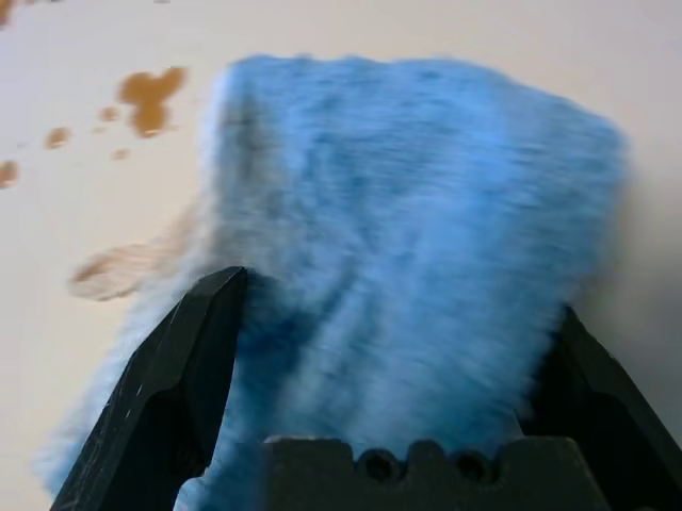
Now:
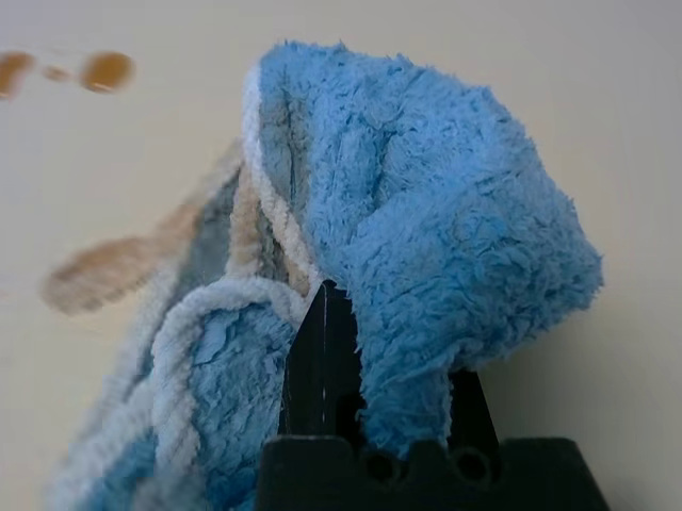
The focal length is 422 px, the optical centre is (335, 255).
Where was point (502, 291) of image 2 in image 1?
moved
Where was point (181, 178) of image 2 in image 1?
[164, 53]
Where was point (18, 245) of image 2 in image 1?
[72, 129]
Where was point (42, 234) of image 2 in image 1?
[84, 118]
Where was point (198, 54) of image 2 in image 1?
out of view
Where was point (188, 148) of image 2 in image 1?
[165, 33]
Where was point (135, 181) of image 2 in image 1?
[135, 66]
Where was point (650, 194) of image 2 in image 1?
out of view
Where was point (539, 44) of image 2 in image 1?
out of view
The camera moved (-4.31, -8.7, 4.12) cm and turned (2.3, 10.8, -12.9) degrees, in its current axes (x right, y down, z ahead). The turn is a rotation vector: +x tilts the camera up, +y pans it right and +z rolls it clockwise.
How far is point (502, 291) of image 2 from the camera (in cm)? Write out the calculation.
Match in image 1: it moved, so can't triangulate
Depth ≈ 7.8 cm
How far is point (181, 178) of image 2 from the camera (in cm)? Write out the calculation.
Match in image 1: (164, 53)
Lens distortion: small
Corrected for the turn = (164, 53) rotated by (-2.3, -10.8, 12.9) degrees = (122, 12)
Disparity in y = 12 − 178 = -166 px
Pixels from centre = 12 − 255 = -243 px
Depth = (focal length × move down − pixels from centre × move ahead) / disparity = (422 × (-8.7) − (-243) × 4.12) / (-166) = (-3671.4 − (-1001.16)) / (-166) = -2670.24 / (-166) = 16.1 cm
